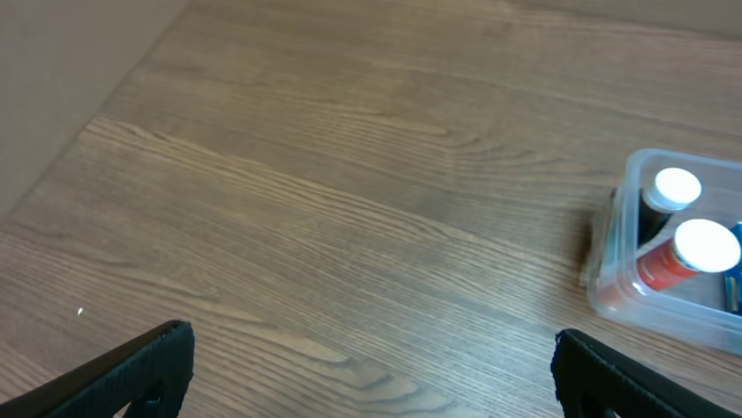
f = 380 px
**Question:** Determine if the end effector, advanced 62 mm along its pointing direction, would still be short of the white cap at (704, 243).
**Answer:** Yes

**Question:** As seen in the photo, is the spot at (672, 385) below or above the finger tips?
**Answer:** Below

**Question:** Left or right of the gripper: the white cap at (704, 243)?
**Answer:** Right

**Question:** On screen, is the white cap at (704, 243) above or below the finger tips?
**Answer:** Above

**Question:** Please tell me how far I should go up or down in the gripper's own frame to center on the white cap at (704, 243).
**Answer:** Down by 47 mm

